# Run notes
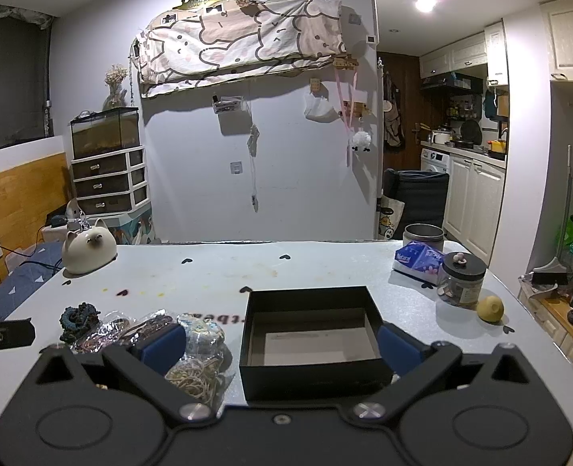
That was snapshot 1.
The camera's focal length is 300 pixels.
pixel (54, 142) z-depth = 1.3 m
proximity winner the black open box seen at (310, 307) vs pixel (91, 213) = The black open box seen at (310, 307)
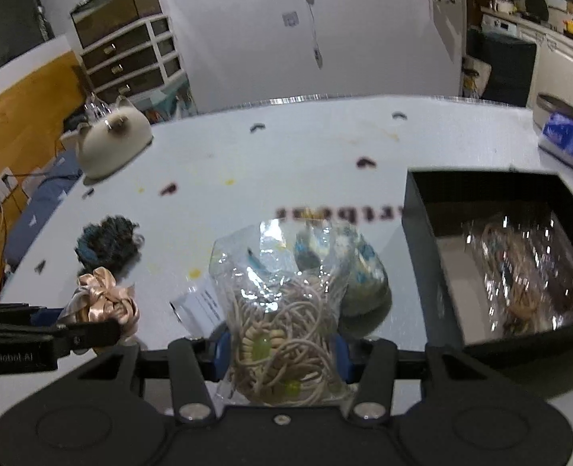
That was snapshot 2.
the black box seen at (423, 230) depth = 0.2 m
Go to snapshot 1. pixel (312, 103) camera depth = 1.3 m
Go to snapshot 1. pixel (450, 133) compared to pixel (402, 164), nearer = Pixel (450, 133)
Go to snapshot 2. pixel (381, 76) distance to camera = 1.1 m
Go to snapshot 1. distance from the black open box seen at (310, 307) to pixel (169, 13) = 1.5 m
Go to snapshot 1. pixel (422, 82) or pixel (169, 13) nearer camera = Pixel (169, 13)
